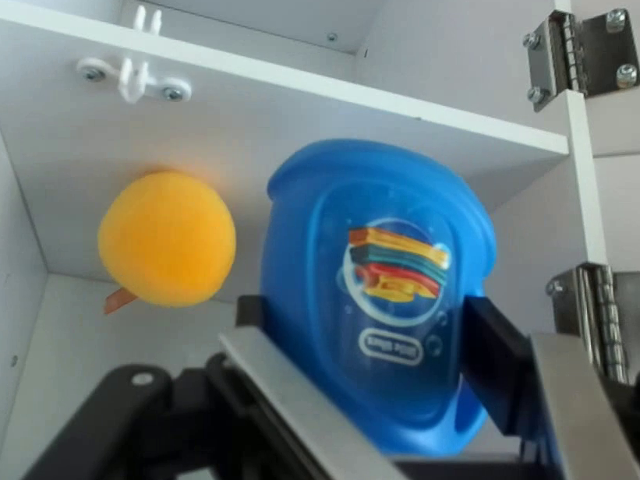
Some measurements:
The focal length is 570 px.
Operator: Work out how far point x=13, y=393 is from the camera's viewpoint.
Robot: 0.373 meters
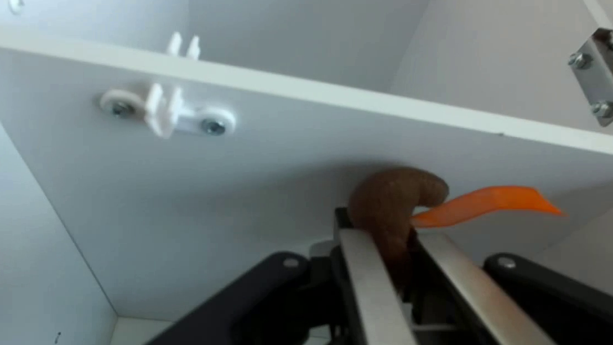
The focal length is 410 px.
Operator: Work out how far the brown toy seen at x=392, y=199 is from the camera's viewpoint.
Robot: 0.138 meters
